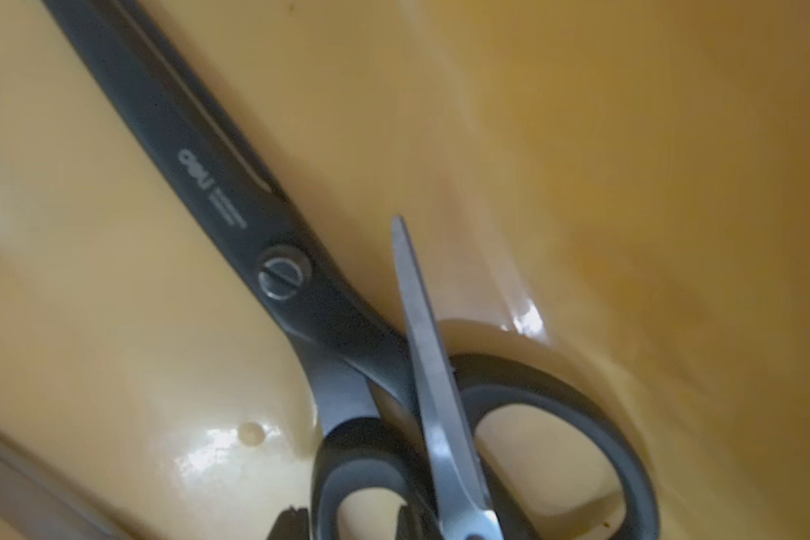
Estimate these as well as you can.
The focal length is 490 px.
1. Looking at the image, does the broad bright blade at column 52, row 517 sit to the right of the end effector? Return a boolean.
false
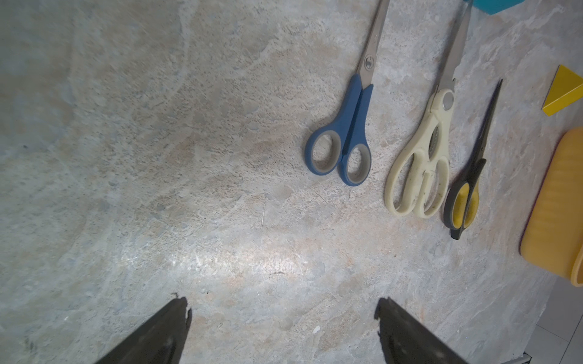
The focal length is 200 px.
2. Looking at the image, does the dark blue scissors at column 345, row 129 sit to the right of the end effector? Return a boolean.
true
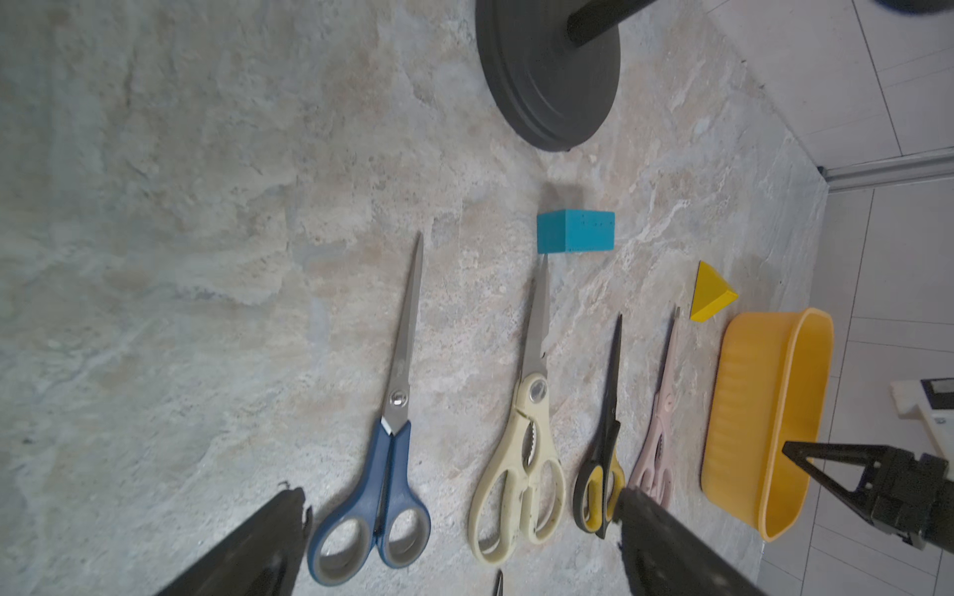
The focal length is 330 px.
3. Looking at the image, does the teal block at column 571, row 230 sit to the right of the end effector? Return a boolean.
true
